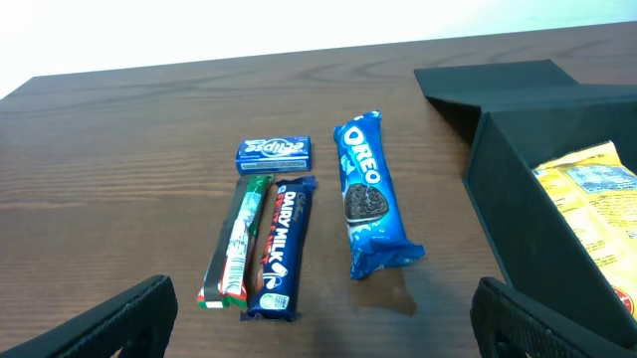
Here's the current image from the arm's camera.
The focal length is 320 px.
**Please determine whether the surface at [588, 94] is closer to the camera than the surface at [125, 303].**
Nope.

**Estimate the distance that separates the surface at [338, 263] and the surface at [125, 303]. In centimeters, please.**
About 20.1 centimeters.

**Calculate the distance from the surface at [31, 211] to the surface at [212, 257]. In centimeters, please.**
About 23.7 centimeters.

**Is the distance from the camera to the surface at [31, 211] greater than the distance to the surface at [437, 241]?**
Yep.

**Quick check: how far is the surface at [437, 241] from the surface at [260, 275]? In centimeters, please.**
About 14.7 centimeters.

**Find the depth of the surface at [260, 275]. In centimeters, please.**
About 23.9 centimeters.

